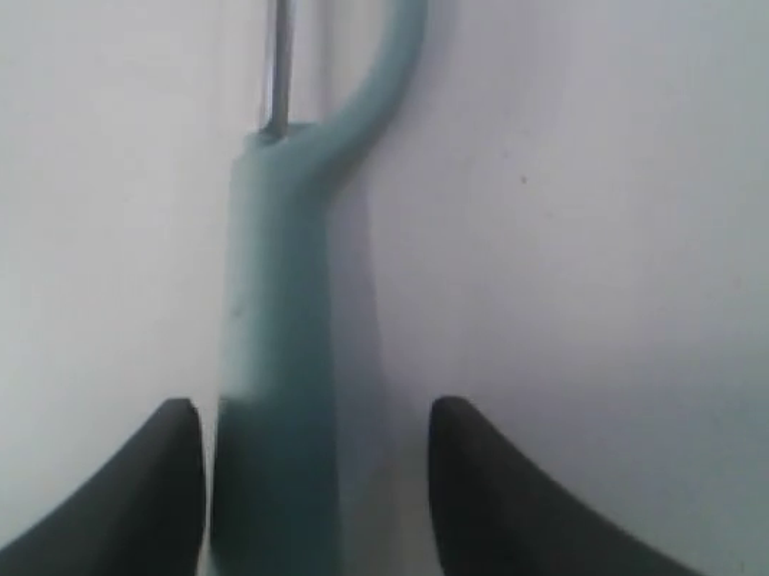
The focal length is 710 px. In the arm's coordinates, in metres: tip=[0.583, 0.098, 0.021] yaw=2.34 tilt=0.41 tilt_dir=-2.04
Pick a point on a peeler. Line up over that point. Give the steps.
Peeler: pixel (281, 311)
Going straight down, the gripper lands at: (303, 454)
Gap right in the image ≈ -0.005 m
Gap up in the image ≈ 0.024 m
Image right, in the arm's axes = (cos(yaw), sin(yaw)) = (cos(2.34), sin(2.34)) = (-0.696, 0.718)
Image up, in the arm's axes = (-sin(yaw), cos(yaw)) = (-0.718, -0.696)
Move = gap right * image right + gap up * image up = -0.005 * (-0.696, 0.718) + 0.024 * (-0.718, -0.696) = (-0.014, -0.020) m
Goal = tip + move = (0.583, 0.098) + (-0.014, -0.020) = (0.569, 0.078) m
Length of the move = sqrt((-0.014)^2 + (-0.020)^2) = 0.024 m
Lined up before moving (within 0.02 m)? 0.024 >= 0.02, so no
